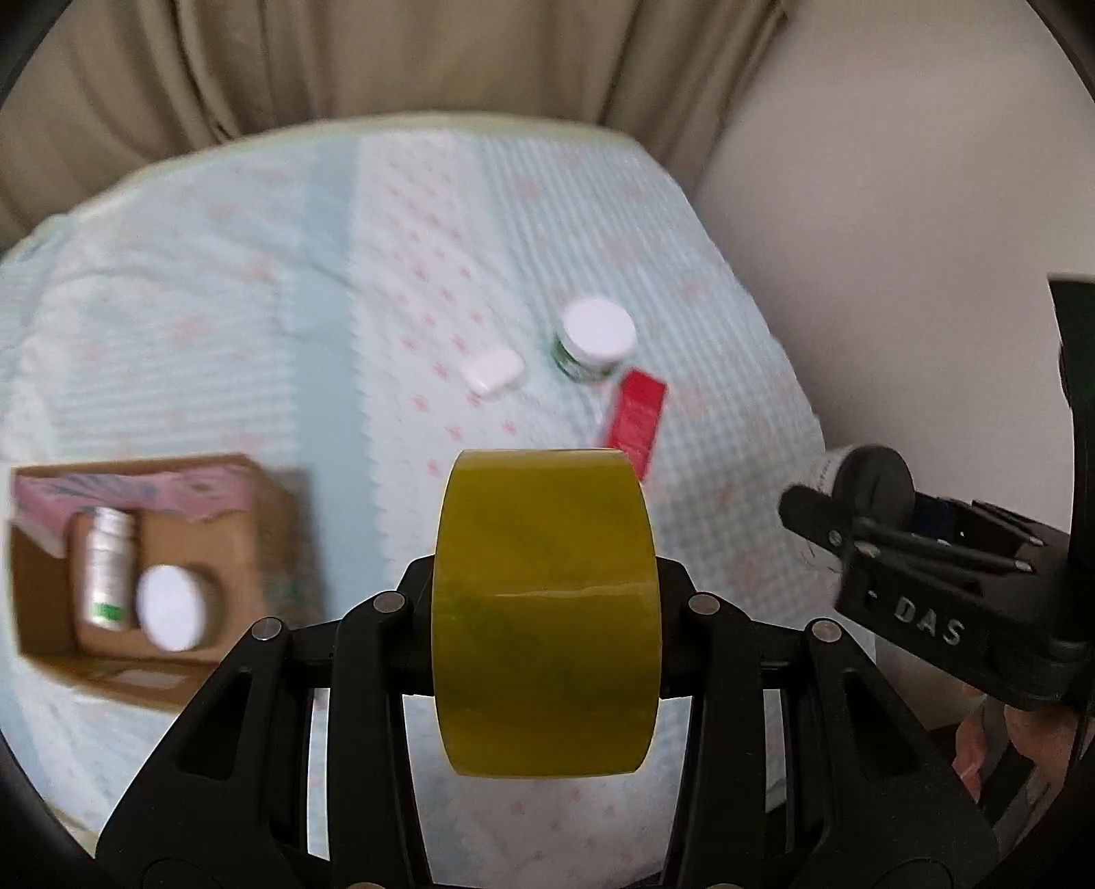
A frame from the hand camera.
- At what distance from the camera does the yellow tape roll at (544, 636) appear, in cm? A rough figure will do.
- The depth is 6 cm.
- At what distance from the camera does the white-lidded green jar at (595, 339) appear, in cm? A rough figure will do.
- The depth is 35 cm.
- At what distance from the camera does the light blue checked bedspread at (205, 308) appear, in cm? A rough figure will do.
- The depth is 33 cm.
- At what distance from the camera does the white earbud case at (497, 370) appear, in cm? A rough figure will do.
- The depth is 37 cm.
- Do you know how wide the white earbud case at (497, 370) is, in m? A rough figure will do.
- I'd estimate 0.05 m.
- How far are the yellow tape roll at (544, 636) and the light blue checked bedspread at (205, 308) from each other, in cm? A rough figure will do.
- The distance is about 47 cm.
